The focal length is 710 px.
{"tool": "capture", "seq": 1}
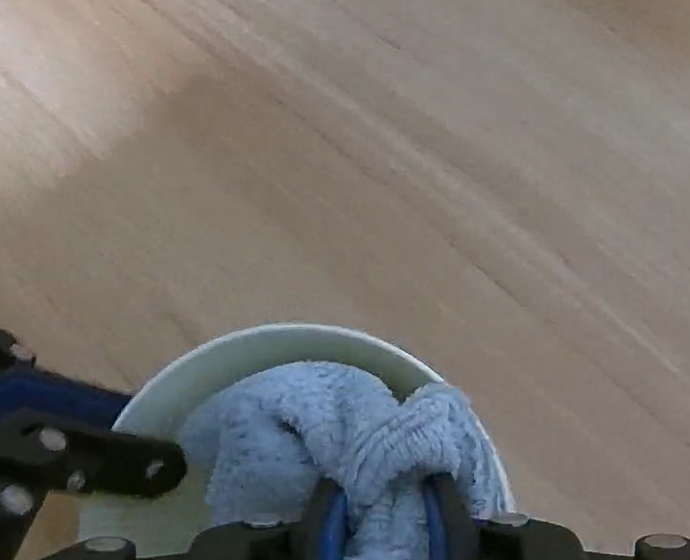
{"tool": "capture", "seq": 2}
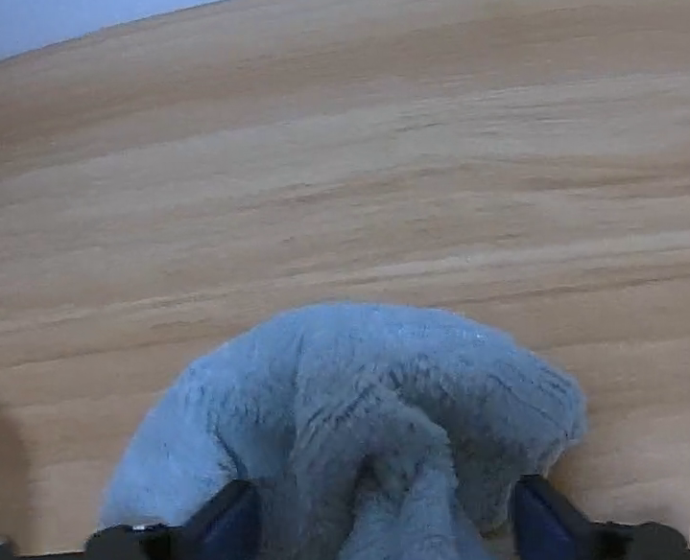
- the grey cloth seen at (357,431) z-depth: 133 mm
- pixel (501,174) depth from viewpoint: 252 mm
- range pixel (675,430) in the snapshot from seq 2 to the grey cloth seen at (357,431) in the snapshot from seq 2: 97 mm
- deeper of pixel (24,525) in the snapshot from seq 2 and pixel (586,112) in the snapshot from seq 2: Pixel (586,112) in the snapshot from seq 2
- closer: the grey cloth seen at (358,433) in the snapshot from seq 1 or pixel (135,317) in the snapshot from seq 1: The grey cloth seen at (358,433) in the snapshot from seq 1
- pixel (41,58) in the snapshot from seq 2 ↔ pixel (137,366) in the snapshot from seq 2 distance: 266 mm
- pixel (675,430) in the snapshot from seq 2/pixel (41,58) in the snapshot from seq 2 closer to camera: Pixel (675,430) in the snapshot from seq 2
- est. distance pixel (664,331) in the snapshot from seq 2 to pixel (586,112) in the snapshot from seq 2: 107 mm
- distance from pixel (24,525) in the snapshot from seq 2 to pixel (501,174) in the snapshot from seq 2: 200 mm
